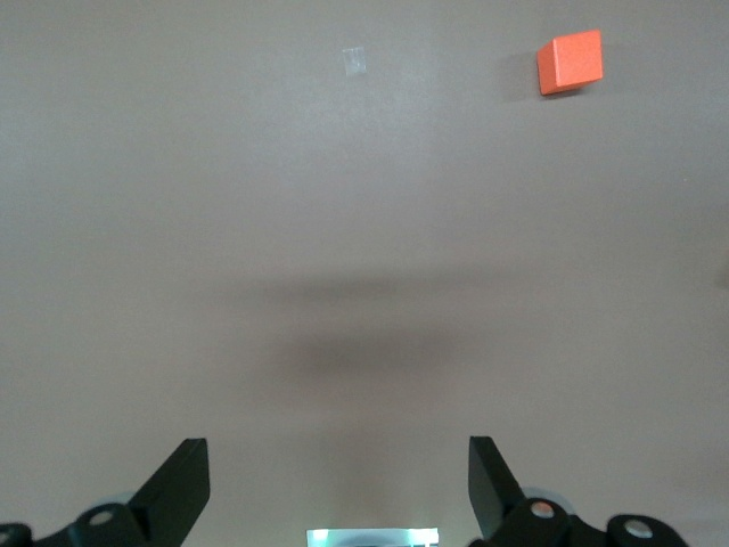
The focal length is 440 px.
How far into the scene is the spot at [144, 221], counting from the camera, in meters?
Roughly 0.556 m.
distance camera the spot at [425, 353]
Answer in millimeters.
Depth: 591 mm.
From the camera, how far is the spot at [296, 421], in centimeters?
Its depth is about 61.2 cm.
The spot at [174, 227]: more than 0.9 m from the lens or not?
No.
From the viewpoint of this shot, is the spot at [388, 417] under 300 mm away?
No.
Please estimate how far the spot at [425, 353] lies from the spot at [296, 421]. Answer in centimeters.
Roughly 20.2 cm.
